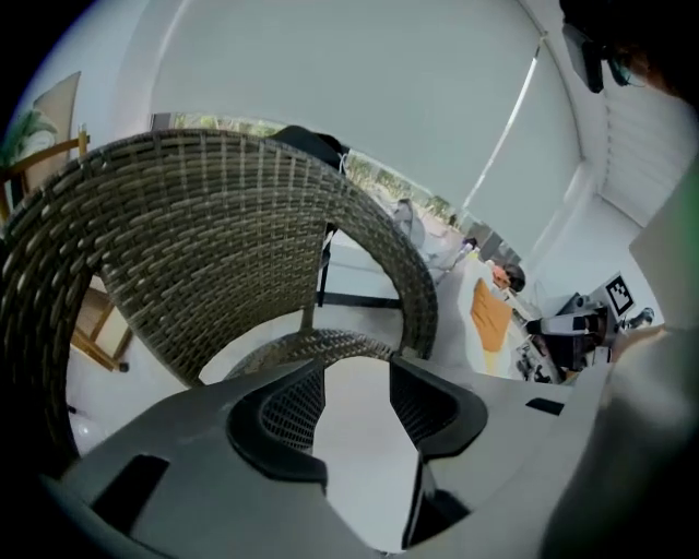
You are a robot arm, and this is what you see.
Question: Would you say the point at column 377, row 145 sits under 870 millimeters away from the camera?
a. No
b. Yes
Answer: b

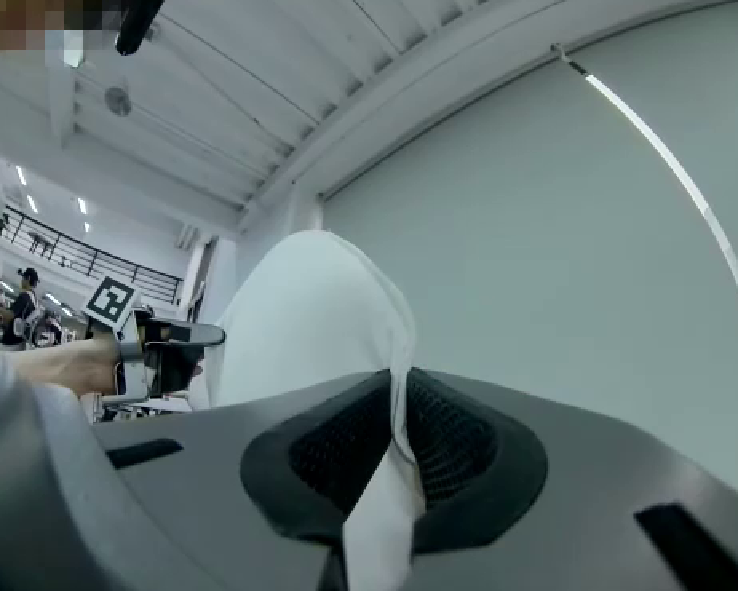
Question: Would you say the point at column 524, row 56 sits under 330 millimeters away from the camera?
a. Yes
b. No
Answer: b

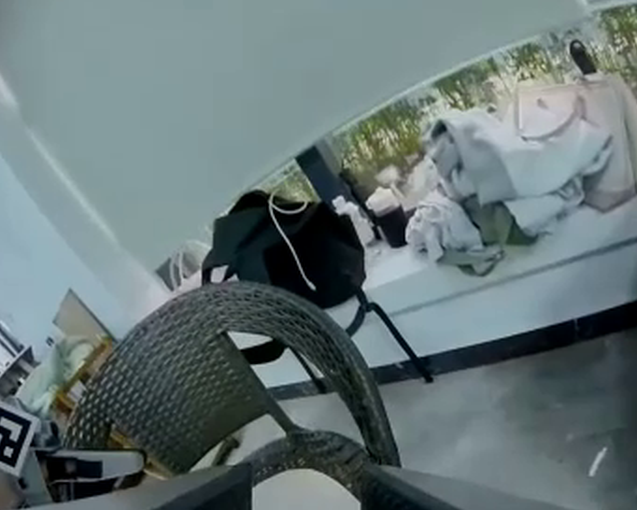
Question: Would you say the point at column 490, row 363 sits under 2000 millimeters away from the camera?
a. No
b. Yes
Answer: b

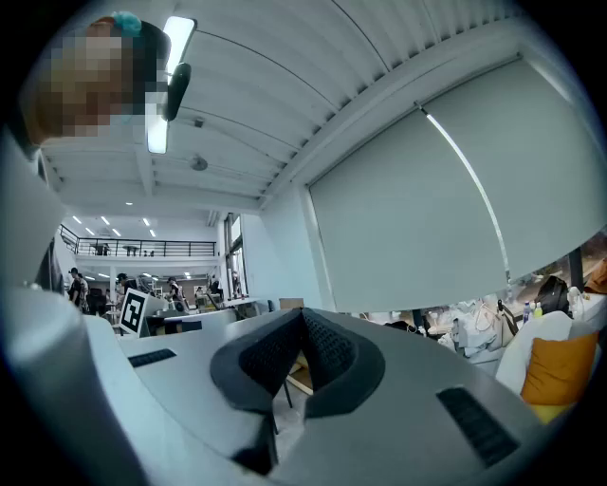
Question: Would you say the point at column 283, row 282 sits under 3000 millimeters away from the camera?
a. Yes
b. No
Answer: a

